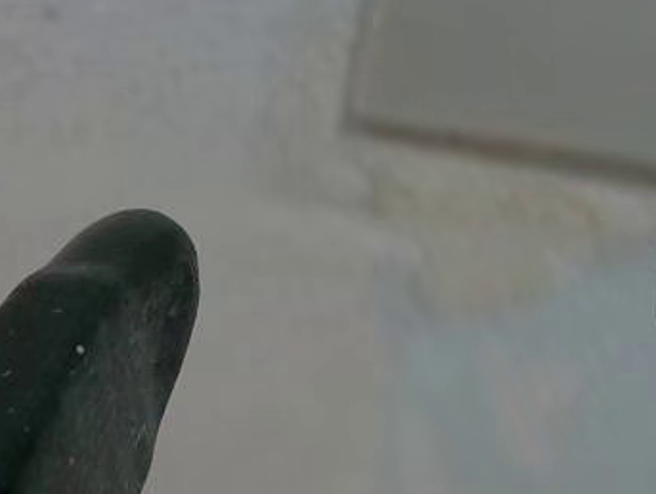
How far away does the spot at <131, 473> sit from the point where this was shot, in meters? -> about 0.084 meters
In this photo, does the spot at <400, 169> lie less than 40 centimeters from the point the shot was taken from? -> yes
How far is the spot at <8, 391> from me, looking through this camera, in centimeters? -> about 6.5 centimeters
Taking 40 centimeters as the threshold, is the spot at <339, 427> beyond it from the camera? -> no
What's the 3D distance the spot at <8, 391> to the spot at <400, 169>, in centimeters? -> about 13.9 centimeters
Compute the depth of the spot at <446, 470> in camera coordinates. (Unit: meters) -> about 0.252 meters
